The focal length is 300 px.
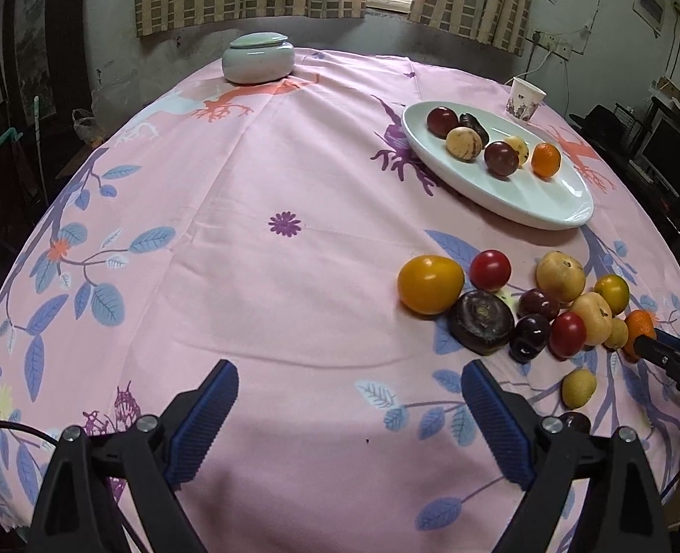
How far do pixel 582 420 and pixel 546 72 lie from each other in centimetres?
144.9

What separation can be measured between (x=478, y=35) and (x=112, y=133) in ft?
4.398

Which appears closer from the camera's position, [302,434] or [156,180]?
[302,434]

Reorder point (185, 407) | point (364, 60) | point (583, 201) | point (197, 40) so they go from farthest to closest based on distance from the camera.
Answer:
point (197, 40) → point (364, 60) → point (583, 201) → point (185, 407)

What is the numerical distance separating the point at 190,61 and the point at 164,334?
1.313 meters

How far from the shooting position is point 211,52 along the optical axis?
0.895 metres

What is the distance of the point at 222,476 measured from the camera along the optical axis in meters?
0.116

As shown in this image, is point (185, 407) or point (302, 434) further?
point (302, 434)

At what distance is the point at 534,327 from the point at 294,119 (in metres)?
0.345

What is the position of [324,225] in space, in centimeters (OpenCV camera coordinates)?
(-1.2, -4.0, 23.0)

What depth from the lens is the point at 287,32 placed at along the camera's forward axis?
2.851 feet

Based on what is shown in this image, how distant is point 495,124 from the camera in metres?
0.364

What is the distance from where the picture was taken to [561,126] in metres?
0.478

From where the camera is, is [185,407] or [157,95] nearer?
[185,407]

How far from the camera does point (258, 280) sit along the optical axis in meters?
0.193

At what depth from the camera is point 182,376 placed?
146 mm

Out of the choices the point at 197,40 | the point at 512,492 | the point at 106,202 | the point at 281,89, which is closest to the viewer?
the point at 512,492

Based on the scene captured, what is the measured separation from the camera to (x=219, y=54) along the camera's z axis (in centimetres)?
91.0

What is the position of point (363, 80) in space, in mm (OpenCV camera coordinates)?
(40, -361, 469)

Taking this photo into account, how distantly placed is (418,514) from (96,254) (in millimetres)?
286

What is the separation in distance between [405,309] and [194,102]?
451 millimetres

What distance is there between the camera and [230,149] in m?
0.289

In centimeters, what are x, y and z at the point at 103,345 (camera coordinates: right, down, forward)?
(-15.3, 4.4, 14.6)
